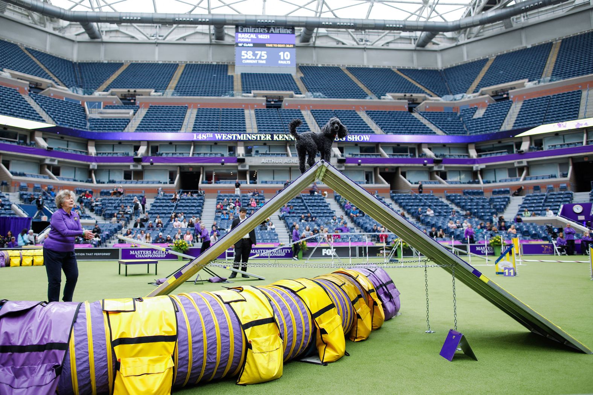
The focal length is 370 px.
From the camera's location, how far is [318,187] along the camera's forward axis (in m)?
28.9

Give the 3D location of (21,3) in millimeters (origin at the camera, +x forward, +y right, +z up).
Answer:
(31703, -23502, 16546)

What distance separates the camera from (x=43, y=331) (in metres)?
2.57

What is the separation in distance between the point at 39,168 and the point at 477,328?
1282 inches

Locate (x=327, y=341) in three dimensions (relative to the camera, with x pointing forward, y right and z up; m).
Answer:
(3.75, 0.31, -1.46)

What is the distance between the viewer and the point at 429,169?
33375 millimetres

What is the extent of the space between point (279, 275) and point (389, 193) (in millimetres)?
21245

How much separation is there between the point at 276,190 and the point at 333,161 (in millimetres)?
5364

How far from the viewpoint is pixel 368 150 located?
34.8 m

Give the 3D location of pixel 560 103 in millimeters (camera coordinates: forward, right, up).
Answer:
(31453, 22360, 7937)

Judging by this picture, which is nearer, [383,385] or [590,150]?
[383,385]

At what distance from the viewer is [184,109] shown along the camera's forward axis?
115 feet

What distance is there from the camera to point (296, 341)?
11.7 feet

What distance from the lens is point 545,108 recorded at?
104 ft

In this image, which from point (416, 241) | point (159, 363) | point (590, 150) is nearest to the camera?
point (159, 363)

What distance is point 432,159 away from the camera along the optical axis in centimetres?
3231

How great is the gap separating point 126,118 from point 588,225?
112ft

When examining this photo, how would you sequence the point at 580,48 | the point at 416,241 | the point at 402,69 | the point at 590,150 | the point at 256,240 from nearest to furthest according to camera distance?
1. the point at 416,241
2. the point at 256,240
3. the point at 590,150
4. the point at 580,48
5. the point at 402,69

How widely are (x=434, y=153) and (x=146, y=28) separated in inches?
1382

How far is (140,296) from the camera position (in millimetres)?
7172

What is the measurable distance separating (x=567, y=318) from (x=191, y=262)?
528 cm

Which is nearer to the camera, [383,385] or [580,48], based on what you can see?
[383,385]
